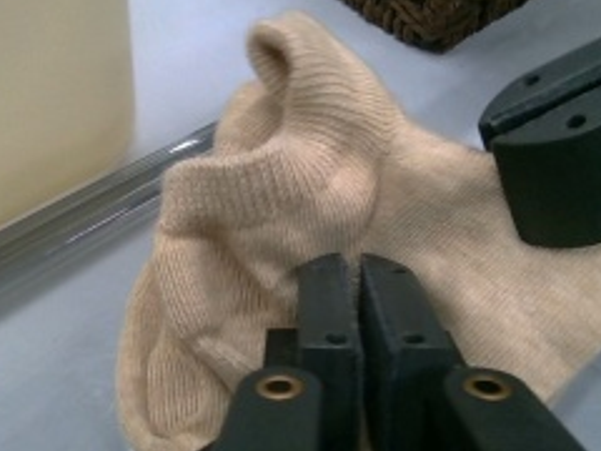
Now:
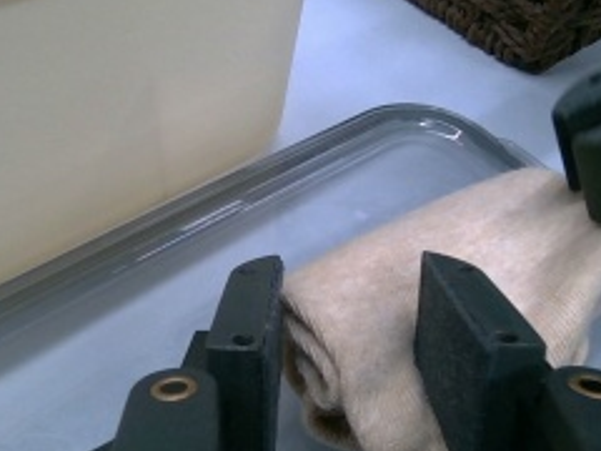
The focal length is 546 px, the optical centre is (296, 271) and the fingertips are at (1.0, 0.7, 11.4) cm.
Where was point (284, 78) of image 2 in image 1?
[124, 70]
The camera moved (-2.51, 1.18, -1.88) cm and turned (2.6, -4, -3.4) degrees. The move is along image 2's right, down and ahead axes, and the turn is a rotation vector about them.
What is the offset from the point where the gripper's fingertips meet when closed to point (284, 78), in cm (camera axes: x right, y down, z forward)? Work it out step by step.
Same point in image 1: (124, 70)
Lens distortion: small
Corrected for the turn = (124, 70) rotated by (-2.6, 4, 3.4) degrees = (178, 93)
Parallax in x = 178 − 284 = -106 px
Pixels from centre = 178 − 296 = -118 px
Depth = (focal length × move right − pixels from centre × move ahead) / parallax = (546 × (-2.51) − (-118) × (-1.88)) / (-106) = (-1370.46 − 221.84) / (-106) = -1592.3 / (-106) = 15.0 cm
Right of the camera = (x − centre x) × depth / focal length = (284 − 296) × 15.0 / 546 = -0.3 cm
Down from the camera = (y − centre y) × depth / focal length = (78 − 271) × 15.0 / 546 = -5.3 cm
Offset = (right, down, depth) − fingertips = (-0.3, -5.3, 15.0) − (1.0, 0.7, 11.4) = (-1.3, -6.0, 3.6) cm
Between the fingers? no
